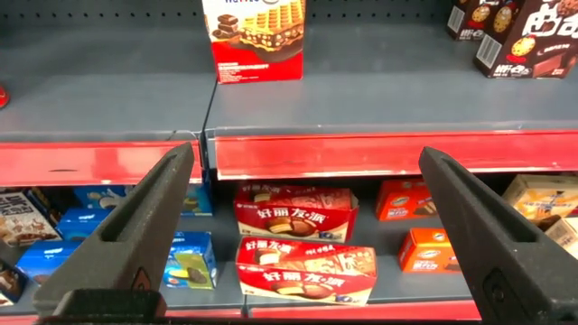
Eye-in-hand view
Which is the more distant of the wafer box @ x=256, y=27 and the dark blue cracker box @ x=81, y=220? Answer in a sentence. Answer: As for the wafer box @ x=256, y=27 and the dark blue cracker box @ x=81, y=220, the farther away is the dark blue cracker box.
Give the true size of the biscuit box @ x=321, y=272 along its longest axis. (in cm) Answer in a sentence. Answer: Physically, the biscuit box @ x=321, y=272 is about 21.8 cm in length.
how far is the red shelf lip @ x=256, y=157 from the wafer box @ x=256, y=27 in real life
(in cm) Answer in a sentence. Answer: From the wafer box @ x=256, y=27 to the red shelf lip @ x=256, y=157 it is 12.7 cm.
